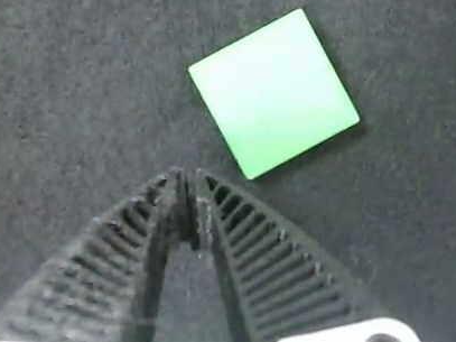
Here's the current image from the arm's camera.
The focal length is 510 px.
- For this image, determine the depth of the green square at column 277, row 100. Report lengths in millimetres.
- It's roughly 138 millimetres from the lens.
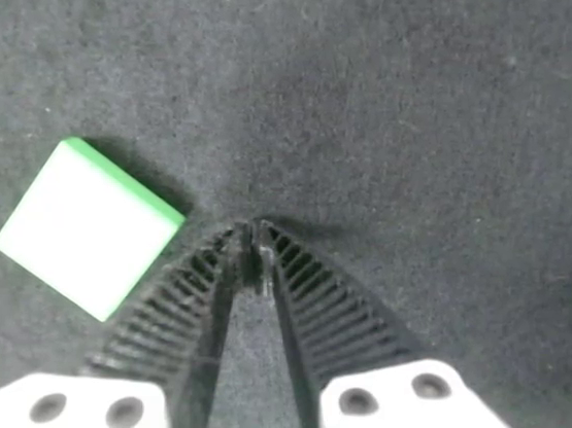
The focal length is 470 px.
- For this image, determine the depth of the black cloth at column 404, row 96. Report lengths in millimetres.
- It's roughly 115 millimetres from the lens.
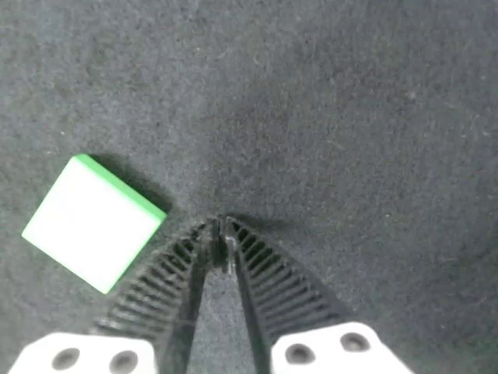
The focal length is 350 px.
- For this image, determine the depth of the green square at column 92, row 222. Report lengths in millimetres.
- It's roughly 118 millimetres from the lens.
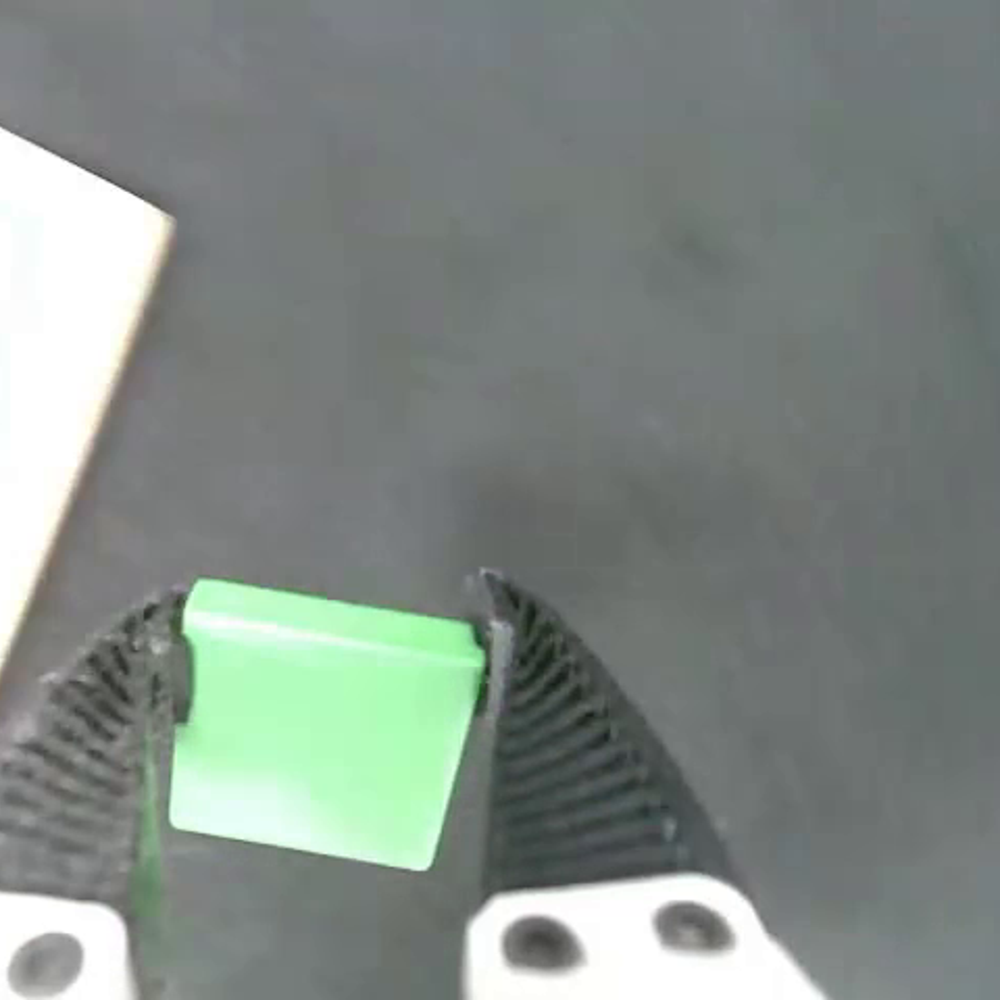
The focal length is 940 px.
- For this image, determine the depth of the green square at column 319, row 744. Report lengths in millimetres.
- It's roughly 124 millimetres from the lens.
